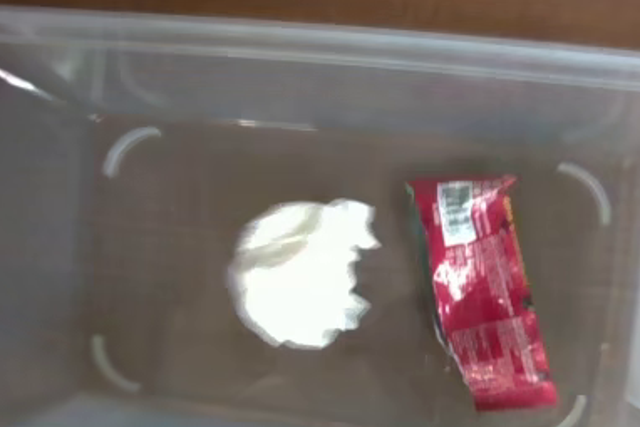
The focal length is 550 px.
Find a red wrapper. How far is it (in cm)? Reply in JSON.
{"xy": [486, 318], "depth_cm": 27.5}
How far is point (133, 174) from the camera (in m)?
0.300
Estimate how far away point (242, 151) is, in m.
0.293
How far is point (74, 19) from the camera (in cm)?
19.8
